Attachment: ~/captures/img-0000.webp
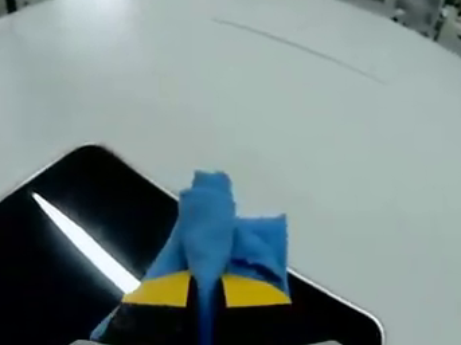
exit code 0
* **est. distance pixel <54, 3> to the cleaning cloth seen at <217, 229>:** 67.9 cm
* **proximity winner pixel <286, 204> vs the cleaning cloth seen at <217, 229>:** The cleaning cloth seen at <217, 229>
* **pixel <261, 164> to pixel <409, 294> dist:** 14.0 cm
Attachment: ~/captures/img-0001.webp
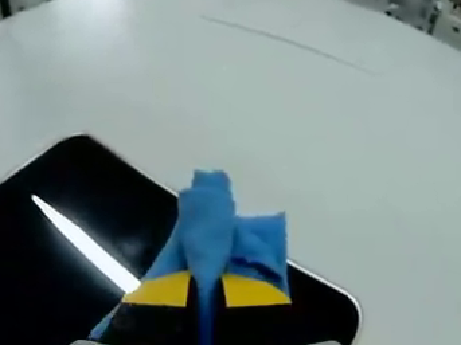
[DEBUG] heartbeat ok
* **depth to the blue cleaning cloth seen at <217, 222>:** 12.5 cm
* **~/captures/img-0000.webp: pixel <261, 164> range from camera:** 20.4 cm
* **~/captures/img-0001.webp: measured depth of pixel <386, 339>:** 12.3 cm
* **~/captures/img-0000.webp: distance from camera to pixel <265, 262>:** 12.4 cm
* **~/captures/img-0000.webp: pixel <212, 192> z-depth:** 13.5 cm
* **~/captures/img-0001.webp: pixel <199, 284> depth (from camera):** 10.5 cm
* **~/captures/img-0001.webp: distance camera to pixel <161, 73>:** 28.0 cm
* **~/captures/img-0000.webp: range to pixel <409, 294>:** 14.4 cm
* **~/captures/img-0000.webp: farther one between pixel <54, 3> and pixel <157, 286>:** Pixel <54, 3>
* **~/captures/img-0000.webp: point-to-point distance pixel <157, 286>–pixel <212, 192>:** 5.6 cm
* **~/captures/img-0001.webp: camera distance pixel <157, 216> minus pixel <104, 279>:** 3.0 cm
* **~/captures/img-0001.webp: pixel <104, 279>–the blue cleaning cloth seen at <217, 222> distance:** 6.6 cm
